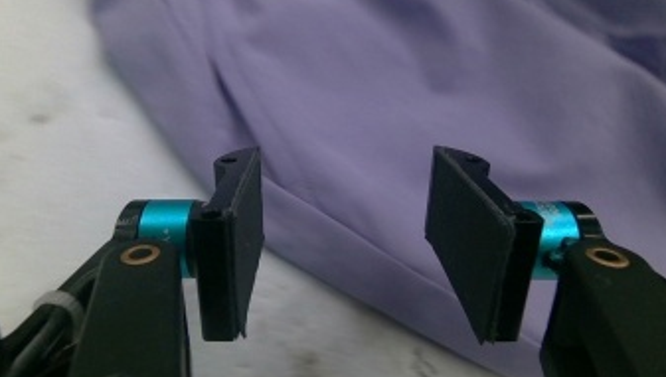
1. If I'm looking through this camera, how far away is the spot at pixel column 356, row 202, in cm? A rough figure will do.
12 centimetres
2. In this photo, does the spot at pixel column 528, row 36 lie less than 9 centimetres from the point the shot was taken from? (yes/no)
no
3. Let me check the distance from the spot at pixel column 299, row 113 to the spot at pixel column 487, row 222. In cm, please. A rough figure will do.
8 centimetres
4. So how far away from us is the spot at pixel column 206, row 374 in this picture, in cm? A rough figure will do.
11 centimetres
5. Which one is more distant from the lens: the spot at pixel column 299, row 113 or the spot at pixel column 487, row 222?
the spot at pixel column 299, row 113
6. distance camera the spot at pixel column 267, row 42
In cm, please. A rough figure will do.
17 centimetres
